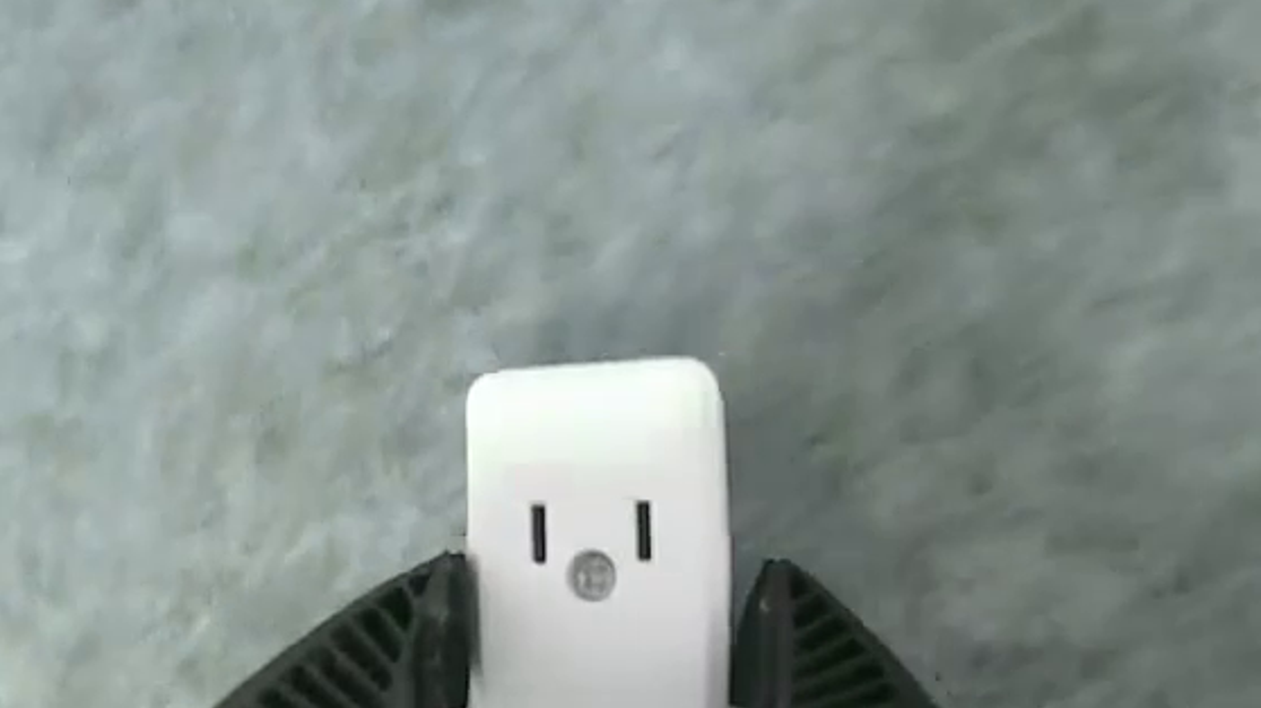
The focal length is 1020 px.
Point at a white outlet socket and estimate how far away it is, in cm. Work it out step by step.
Position in the image: (595, 473)
Opposite edges: (477, 615), (728, 615)
Apparent size = 728 - 477 = 251 px
Real size ≈ 2.9 cm
Depth = focal length · real size / apparent size = 1020 · 2.9 / 251 = 11.8 cm
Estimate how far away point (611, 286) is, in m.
0.141
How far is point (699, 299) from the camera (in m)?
0.138
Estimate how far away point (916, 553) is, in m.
0.127
